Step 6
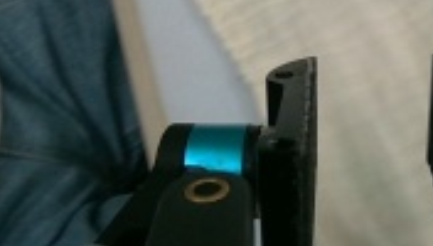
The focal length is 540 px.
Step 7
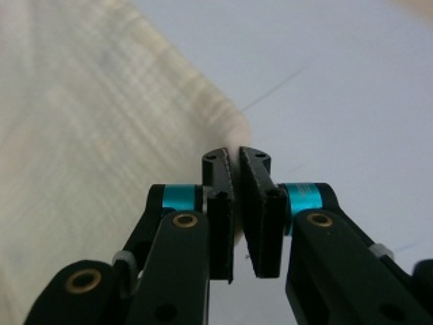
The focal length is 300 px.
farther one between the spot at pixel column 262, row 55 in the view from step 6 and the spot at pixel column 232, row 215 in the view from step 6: The spot at pixel column 262, row 55 in the view from step 6
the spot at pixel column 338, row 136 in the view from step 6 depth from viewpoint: 15.7 cm
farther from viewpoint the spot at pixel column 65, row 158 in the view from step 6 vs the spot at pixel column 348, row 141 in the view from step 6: The spot at pixel column 65, row 158 in the view from step 6
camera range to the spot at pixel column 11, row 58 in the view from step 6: 33.9 cm
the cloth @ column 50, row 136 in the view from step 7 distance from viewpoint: 18.9 cm
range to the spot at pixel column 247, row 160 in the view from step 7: 9.8 cm
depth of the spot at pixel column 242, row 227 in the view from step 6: 6.2 cm
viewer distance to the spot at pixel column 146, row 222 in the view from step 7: 7.7 cm
